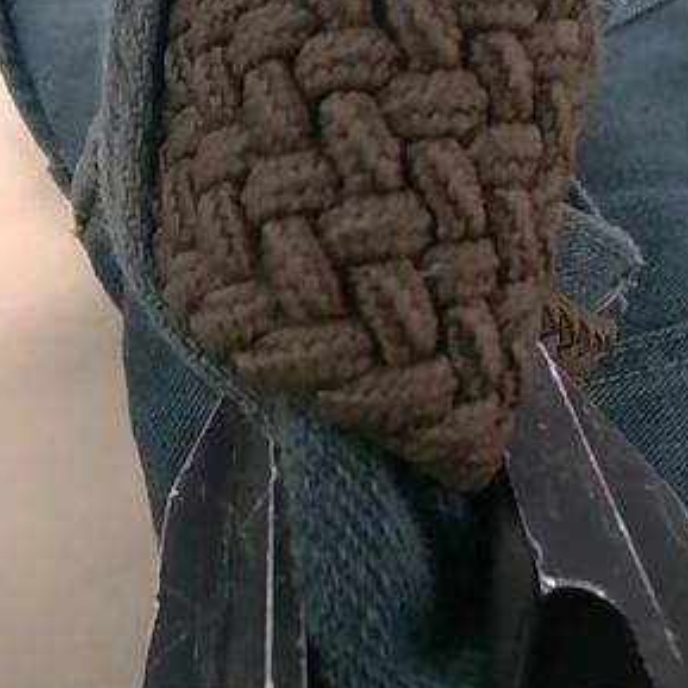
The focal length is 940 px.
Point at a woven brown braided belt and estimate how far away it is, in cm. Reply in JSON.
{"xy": [382, 24], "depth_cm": 6.6}
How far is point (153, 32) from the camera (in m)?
0.072
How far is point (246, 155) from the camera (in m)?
0.067
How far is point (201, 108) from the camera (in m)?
0.069
